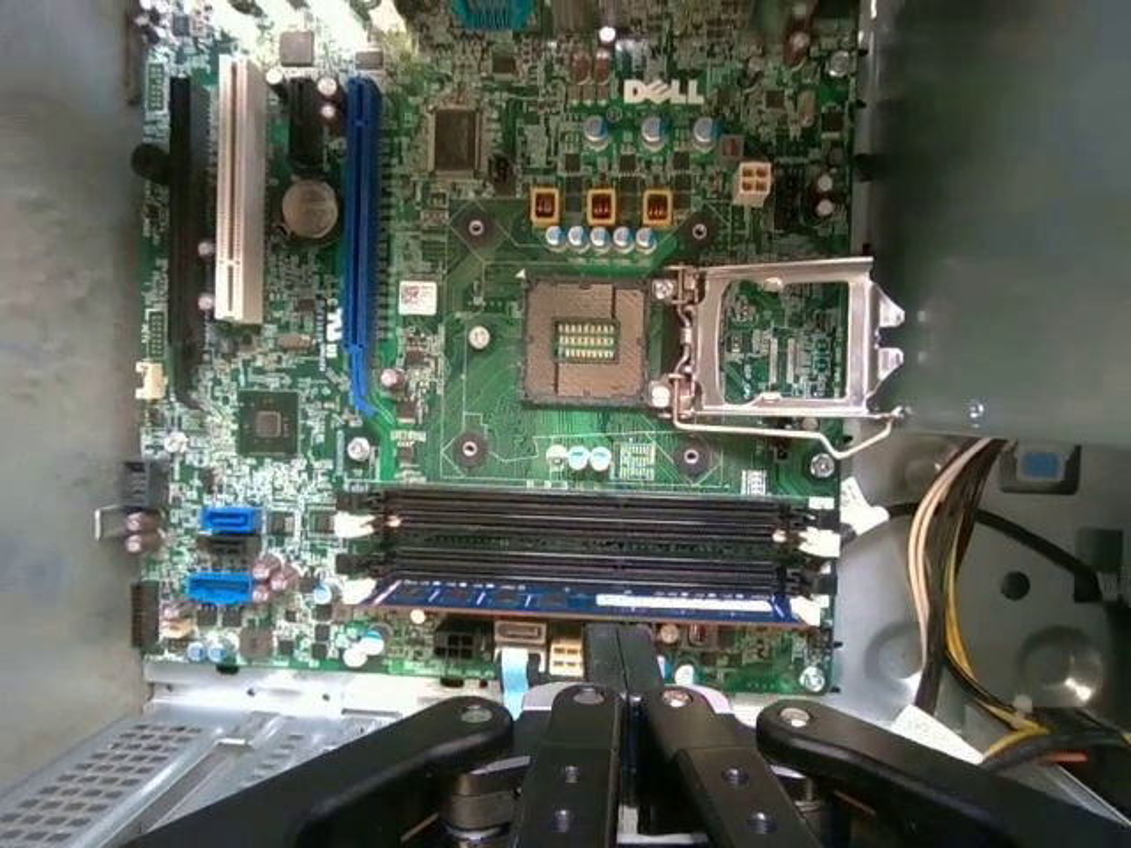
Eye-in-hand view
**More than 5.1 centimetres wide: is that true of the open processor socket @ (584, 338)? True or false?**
False

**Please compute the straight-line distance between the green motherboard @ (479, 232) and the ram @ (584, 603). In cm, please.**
Approximately 12.8 centimetres

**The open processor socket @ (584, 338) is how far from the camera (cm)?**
Approximately 23.6 centimetres

